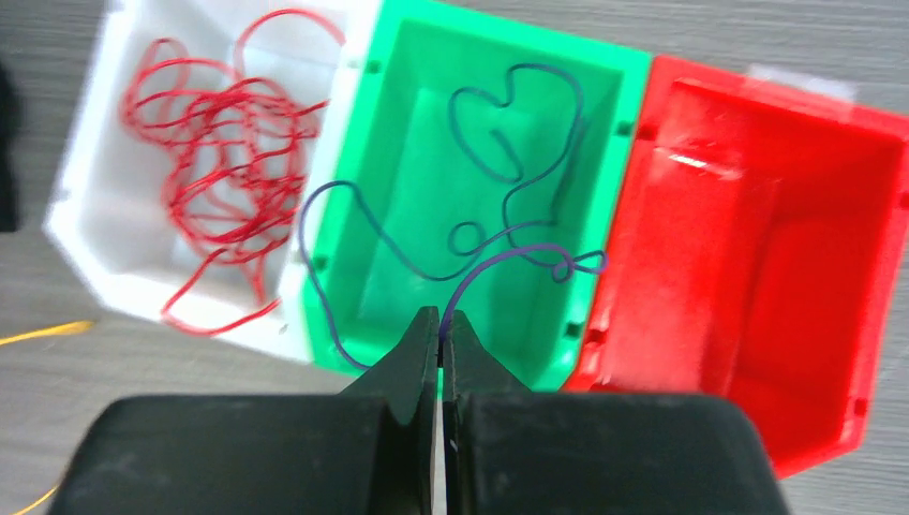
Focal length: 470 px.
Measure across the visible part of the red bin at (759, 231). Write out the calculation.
Actual size ~ 12.2 cm
Edges: (610, 232), (888, 309)
Apparent size = sqrt((888 - 610)**2 + (309 - 232)**2) = 288 px
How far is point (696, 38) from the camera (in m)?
0.274
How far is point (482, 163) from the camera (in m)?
0.275
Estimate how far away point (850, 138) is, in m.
0.205
